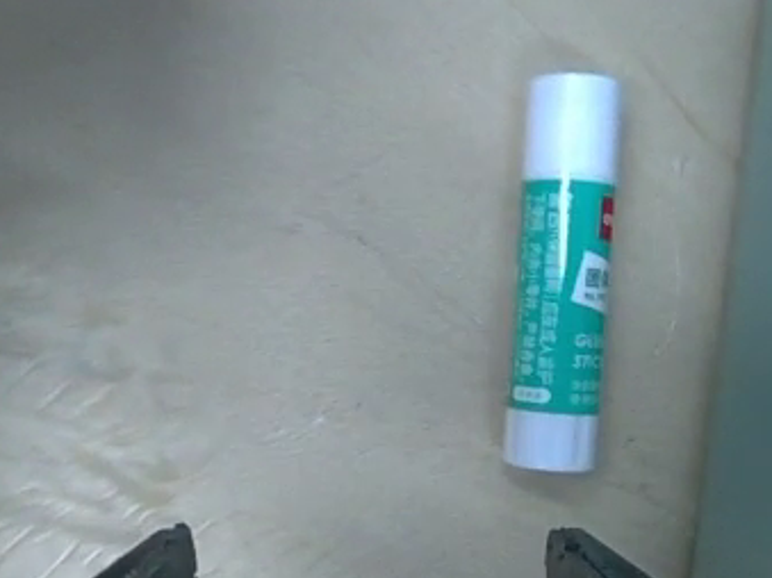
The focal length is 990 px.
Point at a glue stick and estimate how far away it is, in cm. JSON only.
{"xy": [570, 98], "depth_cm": 19.8}
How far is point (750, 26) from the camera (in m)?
0.23
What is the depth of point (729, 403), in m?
0.21
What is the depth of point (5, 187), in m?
0.19
